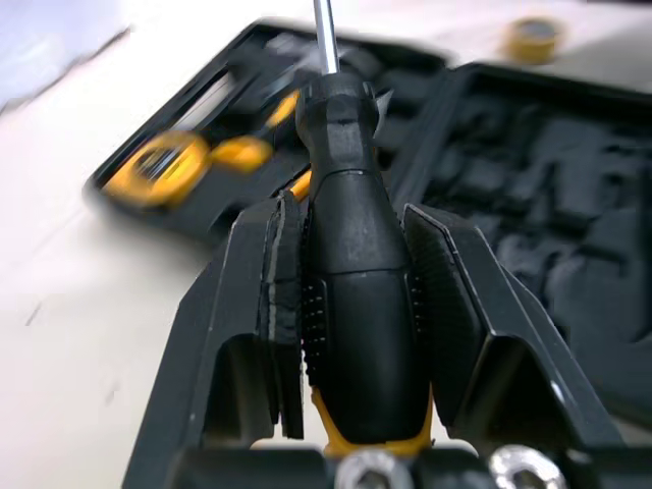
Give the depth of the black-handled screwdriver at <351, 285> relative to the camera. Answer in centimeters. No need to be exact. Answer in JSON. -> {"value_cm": 7}
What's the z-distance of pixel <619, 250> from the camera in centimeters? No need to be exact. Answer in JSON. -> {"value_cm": 23}
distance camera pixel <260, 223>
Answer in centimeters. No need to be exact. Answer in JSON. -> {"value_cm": 7}
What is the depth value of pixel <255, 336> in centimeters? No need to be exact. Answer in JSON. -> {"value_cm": 6}
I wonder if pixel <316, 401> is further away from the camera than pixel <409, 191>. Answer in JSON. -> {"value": false}
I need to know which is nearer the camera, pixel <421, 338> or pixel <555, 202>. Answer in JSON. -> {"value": "pixel <421, 338>"}
